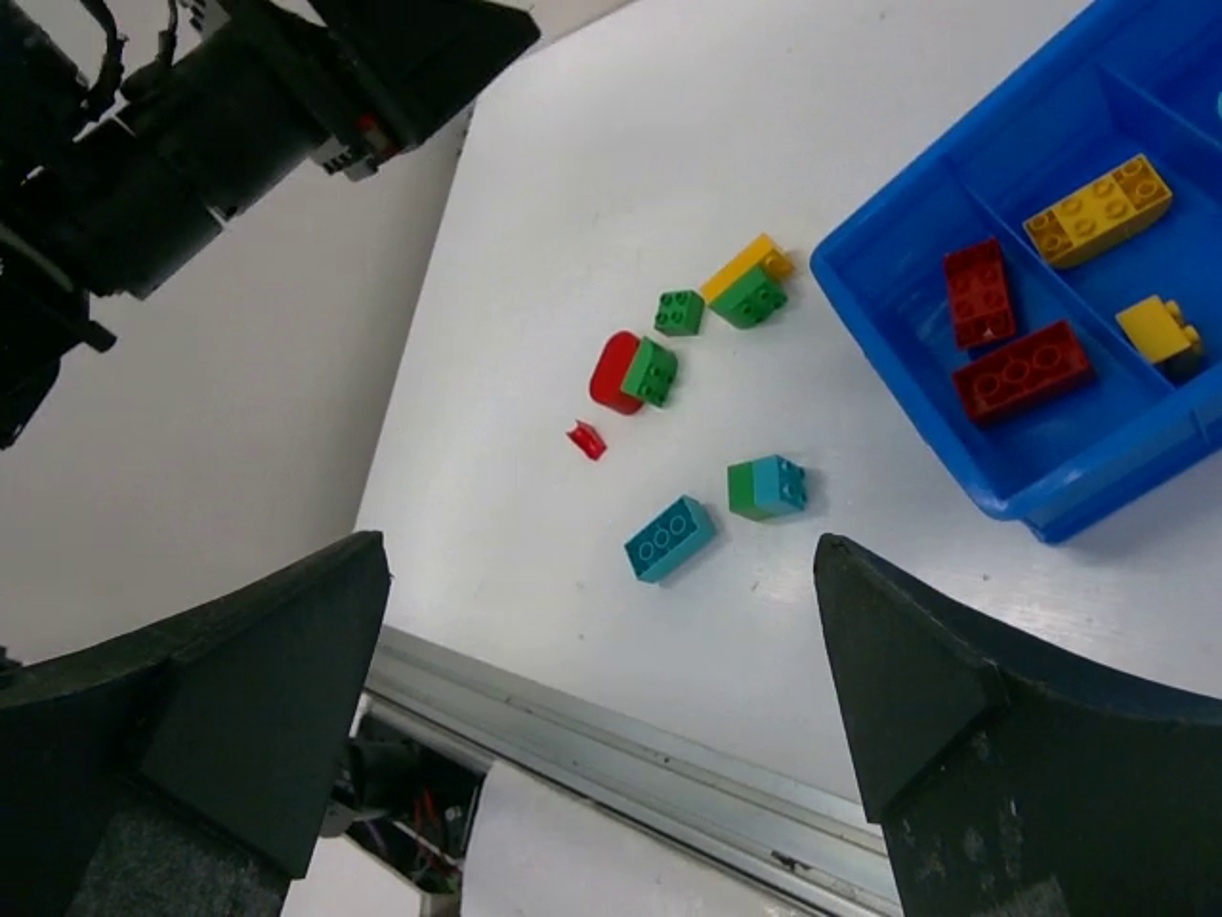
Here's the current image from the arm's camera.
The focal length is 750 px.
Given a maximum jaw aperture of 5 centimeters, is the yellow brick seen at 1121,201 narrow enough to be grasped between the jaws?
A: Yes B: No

A

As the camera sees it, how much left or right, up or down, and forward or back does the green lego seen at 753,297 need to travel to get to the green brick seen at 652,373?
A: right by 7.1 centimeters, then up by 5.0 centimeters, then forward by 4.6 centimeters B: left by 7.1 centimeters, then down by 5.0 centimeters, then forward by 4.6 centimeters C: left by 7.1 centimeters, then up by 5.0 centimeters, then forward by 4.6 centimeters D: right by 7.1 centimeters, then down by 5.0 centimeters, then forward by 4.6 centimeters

B

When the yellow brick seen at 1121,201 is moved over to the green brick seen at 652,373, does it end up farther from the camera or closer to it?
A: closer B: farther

B

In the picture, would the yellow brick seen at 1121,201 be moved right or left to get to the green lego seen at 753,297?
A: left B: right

A

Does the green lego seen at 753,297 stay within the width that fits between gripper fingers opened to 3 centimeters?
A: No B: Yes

A

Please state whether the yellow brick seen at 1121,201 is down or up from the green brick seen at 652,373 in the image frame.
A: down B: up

B

